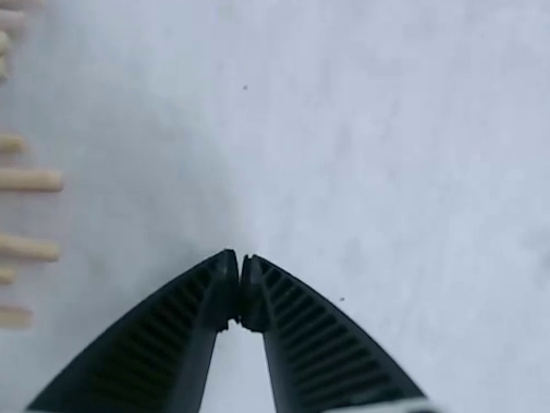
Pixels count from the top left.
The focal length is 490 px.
How much distance separates the camera from the spot at [208, 226] in cm? Leave out the unit.
13.5
Between the spot at [182, 396] and the spot at [361, 76], how much farther out is the latter in cm? Leave out the unit.
4.8
Judging from the image, how far is the spot at [361, 76] from the spot at [443, 108] in cm? Leave out the unit.
2.6
Estimate the camera's range to the spot at [367, 301]. I need it in cm. Leave out the unit.
14.5
what is distance of the spot at [143, 76] to the camera
I need it in cm. Leave out the unit.
12.9
Depth estimate for the spot at [353, 196], please. I need it in cm. Leave out the unit.
14.1
